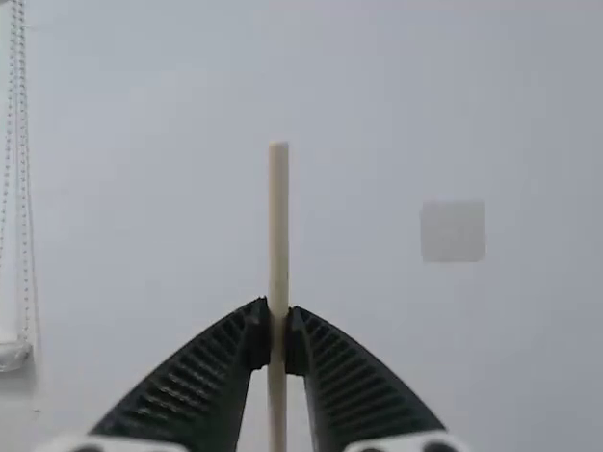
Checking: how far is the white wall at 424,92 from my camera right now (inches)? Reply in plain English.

From the viewpoint of this photo, the white wall at 424,92 is 15.2 in away.

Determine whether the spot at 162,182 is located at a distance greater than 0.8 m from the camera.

No.

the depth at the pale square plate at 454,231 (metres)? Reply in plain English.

The camera is separated from the pale square plate at 454,231 by 0.380 m.

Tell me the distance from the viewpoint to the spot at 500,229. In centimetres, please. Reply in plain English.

The z-distance from the camera to the spot at 500,229 is 37.1 cm.

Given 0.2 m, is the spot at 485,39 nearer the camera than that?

No.

